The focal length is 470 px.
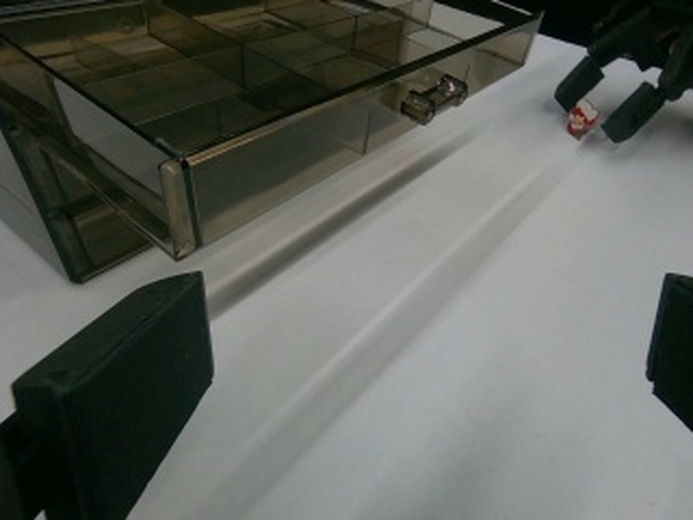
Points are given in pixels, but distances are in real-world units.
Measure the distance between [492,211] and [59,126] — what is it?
21.0cm

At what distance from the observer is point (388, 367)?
0.19 m

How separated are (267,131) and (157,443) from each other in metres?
0.09

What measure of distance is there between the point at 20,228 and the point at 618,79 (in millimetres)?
497

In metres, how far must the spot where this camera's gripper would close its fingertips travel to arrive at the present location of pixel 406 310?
0.10

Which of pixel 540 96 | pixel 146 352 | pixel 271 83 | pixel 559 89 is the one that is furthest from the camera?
pixel 540 96

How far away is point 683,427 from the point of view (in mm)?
171

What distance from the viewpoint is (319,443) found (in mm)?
163

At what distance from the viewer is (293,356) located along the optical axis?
0.19 meters

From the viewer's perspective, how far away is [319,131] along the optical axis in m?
0.15

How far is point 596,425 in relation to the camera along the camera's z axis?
0.17 metres

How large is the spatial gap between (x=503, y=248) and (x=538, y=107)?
7.77 inches

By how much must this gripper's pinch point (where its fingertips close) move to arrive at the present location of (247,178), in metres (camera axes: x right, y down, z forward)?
(-0.047, -0.030, 0.021)

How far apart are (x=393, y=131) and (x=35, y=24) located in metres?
0.12

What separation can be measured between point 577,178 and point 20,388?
32.0cm

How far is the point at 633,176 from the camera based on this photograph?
0.31 metres

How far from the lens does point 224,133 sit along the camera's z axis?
213 mm

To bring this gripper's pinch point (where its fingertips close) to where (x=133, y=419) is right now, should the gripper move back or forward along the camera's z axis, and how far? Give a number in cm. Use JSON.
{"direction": "back", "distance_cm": 4.8}

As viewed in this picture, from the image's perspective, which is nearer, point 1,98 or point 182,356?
point 182,356

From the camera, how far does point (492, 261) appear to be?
237 millimetres

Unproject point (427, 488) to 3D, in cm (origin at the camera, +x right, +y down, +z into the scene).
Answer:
(2.7, 7.5, 15.3)

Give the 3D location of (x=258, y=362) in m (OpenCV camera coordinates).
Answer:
(-0.034, 0.040, 0.186)

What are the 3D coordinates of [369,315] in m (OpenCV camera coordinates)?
(0.010, 0.024, 0.207)

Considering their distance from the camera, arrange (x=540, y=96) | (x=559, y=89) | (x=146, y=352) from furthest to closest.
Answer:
(x=540, y=96)
(x=559, y=89)
(x=146, y=352)

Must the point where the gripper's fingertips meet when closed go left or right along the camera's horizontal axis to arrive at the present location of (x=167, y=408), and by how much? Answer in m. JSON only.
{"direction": "left", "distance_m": 0.046}

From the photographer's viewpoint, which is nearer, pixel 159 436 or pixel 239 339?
pixel 159 436

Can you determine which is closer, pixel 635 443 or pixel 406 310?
pixel 635 443
